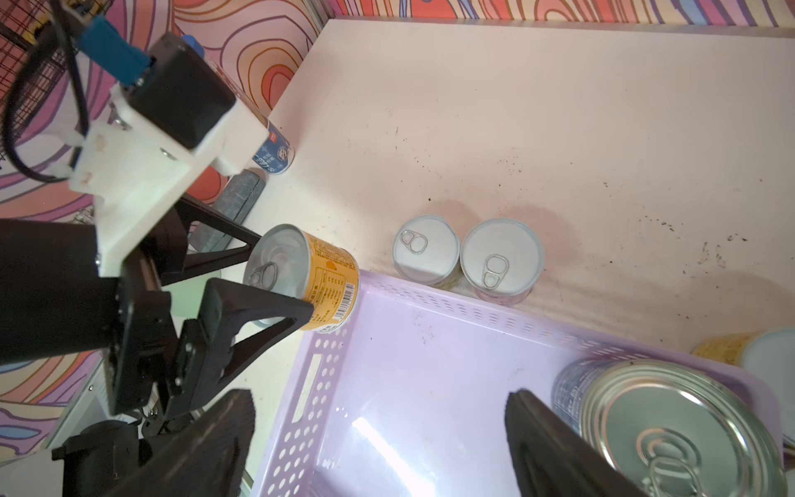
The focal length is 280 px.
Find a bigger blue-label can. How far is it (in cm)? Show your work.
Position in the image: (274, 154)
Edge pixels: (267, 171), (282, 135)
Apparent span = √((282 - 267)² + (171 - 135)²) = 39 px
Real span ≈ 6.8 cm
Depth = focal length × real span / apparent span = 280 × 6.8 / 39 = 48.8 cm
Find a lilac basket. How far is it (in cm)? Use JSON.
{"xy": [396, 427], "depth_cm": 31.3}
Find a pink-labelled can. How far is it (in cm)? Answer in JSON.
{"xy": [501, 249], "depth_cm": 27.6}
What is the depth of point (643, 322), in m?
0.266
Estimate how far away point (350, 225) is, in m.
0.423
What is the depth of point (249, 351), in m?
0.166
